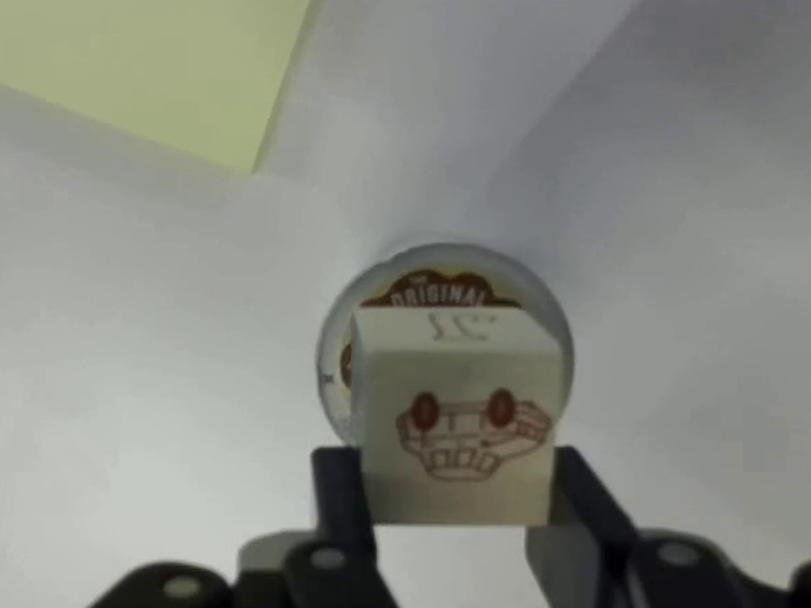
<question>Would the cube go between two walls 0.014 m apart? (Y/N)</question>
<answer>N</answer>
